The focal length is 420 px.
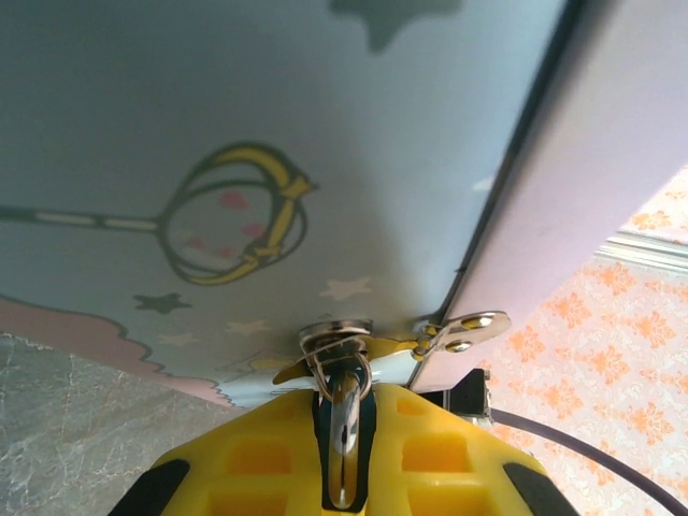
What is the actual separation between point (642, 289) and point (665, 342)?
0.284 ft

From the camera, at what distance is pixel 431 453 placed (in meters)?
0.070

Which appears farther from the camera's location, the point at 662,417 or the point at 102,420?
the point at 662,417

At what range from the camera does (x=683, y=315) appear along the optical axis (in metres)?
0.659

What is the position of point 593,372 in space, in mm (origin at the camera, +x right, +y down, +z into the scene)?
(393, 175, 645)

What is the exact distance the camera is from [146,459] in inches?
7.46

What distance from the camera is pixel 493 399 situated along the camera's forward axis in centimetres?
64.5

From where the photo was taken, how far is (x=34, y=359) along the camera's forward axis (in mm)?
120

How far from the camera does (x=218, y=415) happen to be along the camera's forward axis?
0.843 feet

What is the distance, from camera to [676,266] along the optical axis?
67.3 cm

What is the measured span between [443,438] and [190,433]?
0.195m

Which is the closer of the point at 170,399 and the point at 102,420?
the point at 102,420

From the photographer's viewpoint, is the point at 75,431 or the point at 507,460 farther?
the point at 75,431

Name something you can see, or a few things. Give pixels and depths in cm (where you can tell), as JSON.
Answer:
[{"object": "key", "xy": [343, 430], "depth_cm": 6.7}, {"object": "round metal fitting", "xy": [335, 340]}]

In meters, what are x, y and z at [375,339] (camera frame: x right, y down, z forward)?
(0.007, 0.015, 0.079)

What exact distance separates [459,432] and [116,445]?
15.1 cm

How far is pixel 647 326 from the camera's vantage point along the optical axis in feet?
2.163

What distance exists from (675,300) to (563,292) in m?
0.169
